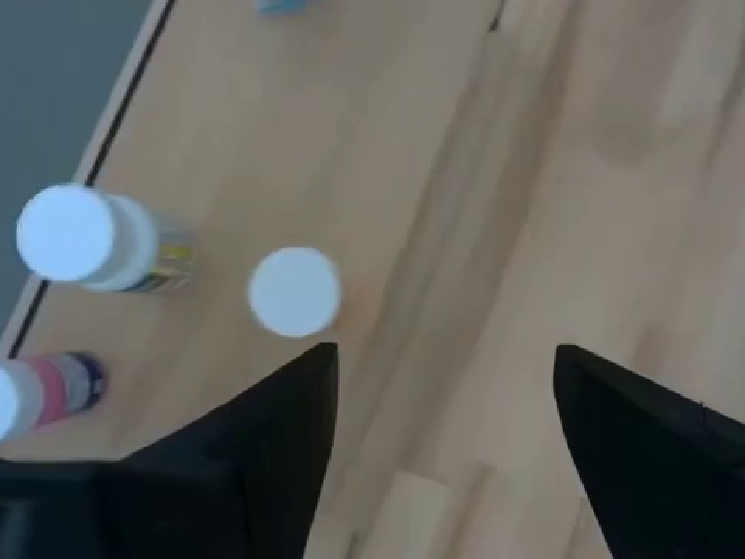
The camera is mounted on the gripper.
the small white-capped bottle at x=93, y=243 depth from viewpoint: 21.7 centimetres
jaw tip to the white cap at x=294, y=288 distance: 15.6 centimetres
the small white-capped bottle at x=93, y=243 L/R: left
